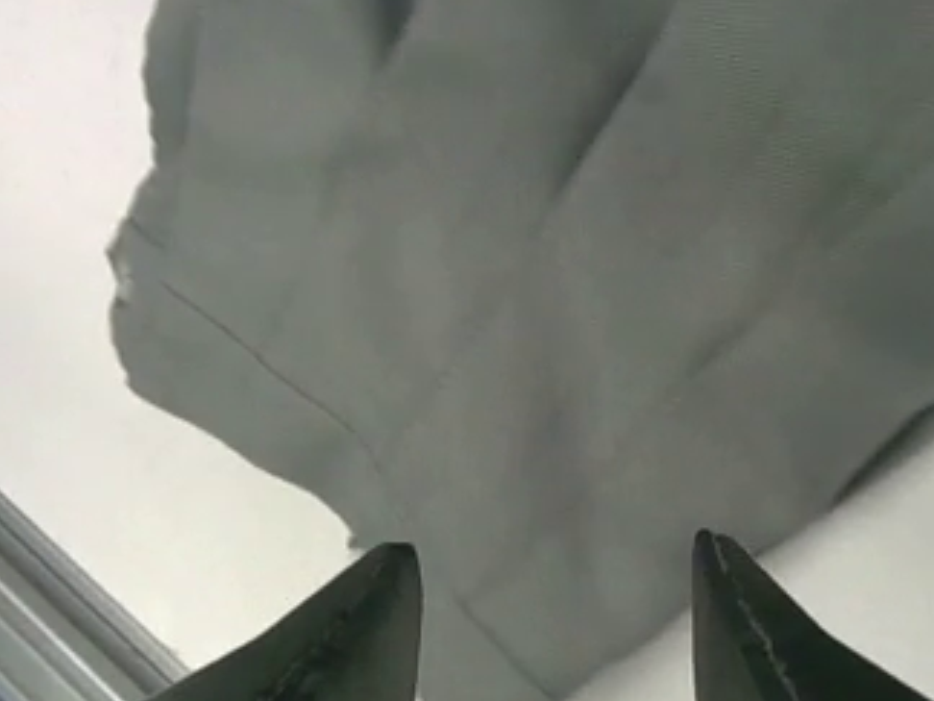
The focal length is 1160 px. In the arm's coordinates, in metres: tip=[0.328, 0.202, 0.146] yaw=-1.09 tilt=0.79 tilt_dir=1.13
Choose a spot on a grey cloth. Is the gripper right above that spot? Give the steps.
Grey cloth: pixel (650, 90)
Spot straight below the gripper: (822, 388)
Offset right in the image ≈ -0.034 m
Offset up in the image ≈ 0.058 m
Image right, in the arm's axes = (cos(yaw), sin(yaw)) = (cos(-1.09), sin(-1.09)) = (0.462, -0.887)
Image up, in the arm's axes = (-sin(yaw), cos(yaw)) = (0.887, 0.462)
Move = offset right × image right + offset up × image up = -0.034 × (0.462, -0.887) + 0.058 × (0.887, 0.462) = (0.036, 0.057) m
New position = tip + move = (0.328, 0.202) + (0.036, 0.057) = (0.364, 0.259) m
Distance to move = √(0.036² + 0.057²) = 0.067 m
Lined up (within 0.02 m)? 0.067 ≥ 0.02, so no
